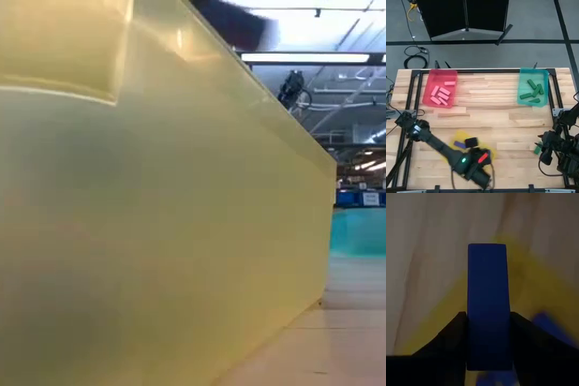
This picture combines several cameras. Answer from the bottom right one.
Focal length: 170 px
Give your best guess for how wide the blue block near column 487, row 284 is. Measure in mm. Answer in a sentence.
A gripper closing on the blue block near column 487, row 284 needs an opening of about 24mm.
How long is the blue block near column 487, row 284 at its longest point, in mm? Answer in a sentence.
The maximum extent of the blue block near column 487, row 284 is roughly 75mm.
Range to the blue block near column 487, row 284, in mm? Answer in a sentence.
The blue block near column 487, row 284 is at a depth of 103mm.
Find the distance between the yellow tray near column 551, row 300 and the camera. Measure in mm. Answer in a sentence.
The z-distance from the camera to the yellow tray near column 551, row 300 is 232mm.
